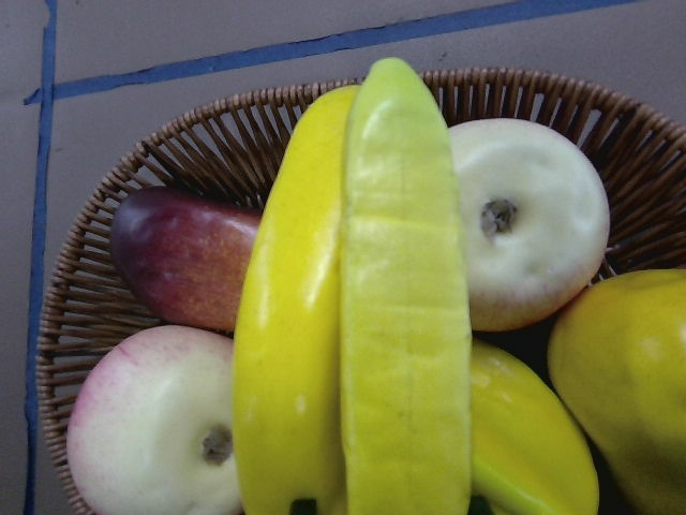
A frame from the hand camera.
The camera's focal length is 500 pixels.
[INFO] more remote of the spot at pixel (140, 164) and the spot at pixel (296, 158): the spot at pixel (140, 164)
[INFO] nearer of the spot at pixel (240, 340) and the spot at pixel (131, 236): the spot at pixel (240, 340)
[INFO] the spot at pixel (639, 370) camera distance: 5.6 inches
